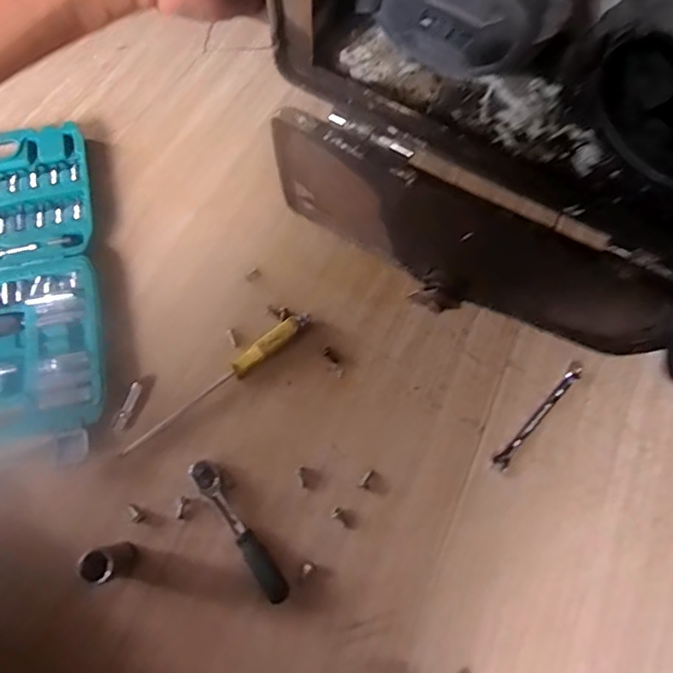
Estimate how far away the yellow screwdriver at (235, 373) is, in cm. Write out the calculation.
Opposite edges: (130, 453), (303, 314)
Actual size parallel to the image plane ≈ 23.8 cm
Size in the image = √((303 − 130)² + (453 − 314)²) = 222 px
Focal length ≈ 540 px
Depth = focal length × actual size ÷ size in the image = 540 × 23.8 ÷ 222 = 57.9 cm
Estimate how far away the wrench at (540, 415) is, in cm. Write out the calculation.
Opposite edges: (582, 366), (495, 467)
Actual size parallel to the image plane ≈ 14.7 cm
Size in the image = √((582 − 495)² + (467 − 366)²) = 133 px
Depth = focal length × actual size ÷ size in the image = 540 × 14.7 ÷ 133 = 59.7 cm
